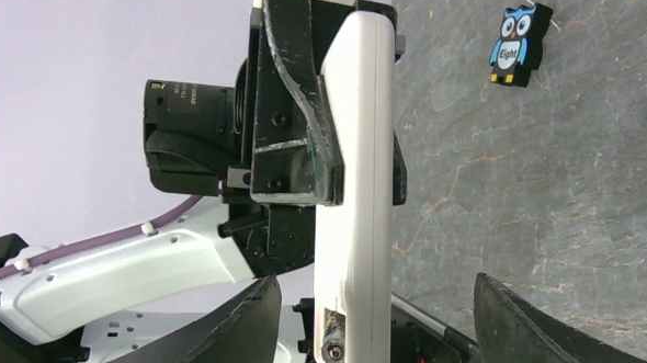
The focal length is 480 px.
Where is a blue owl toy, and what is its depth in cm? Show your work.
Location: (517, 50)
Edge pixels: (509, 85), (529, 5)
Size in pixels = sqrt((529 - 509)**2 + (85 - 5)**2) = 82 px
Actual size ~ 6.9 cm
Depth = focal length * actual size / size in pixels = 480 * 6.9 / 82 = 40.4 cm
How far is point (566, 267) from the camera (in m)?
0.37
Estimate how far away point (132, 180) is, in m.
0.68
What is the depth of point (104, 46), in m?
0.65
